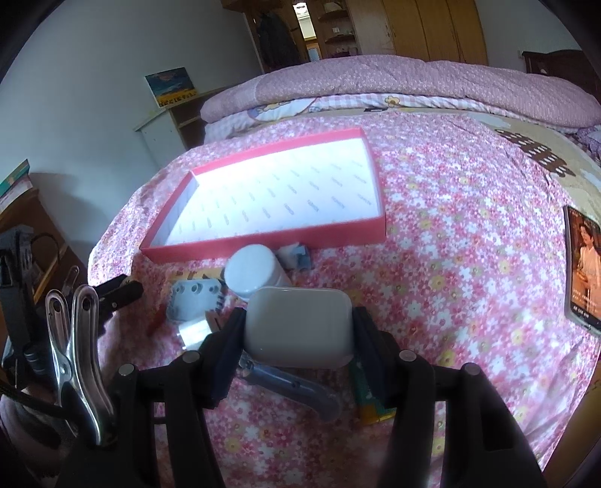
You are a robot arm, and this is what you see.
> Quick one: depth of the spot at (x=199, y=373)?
About 0.068 m from the camera.
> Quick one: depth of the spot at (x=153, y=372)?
About 0.065 m from the camera.
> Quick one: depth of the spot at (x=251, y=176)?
About 0.319 m from the camera.
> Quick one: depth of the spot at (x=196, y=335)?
About 0.156 m from the camera.
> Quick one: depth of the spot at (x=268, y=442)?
About 0.113 m from the camera.
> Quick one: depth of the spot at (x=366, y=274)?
About 0.176 m from the camera.
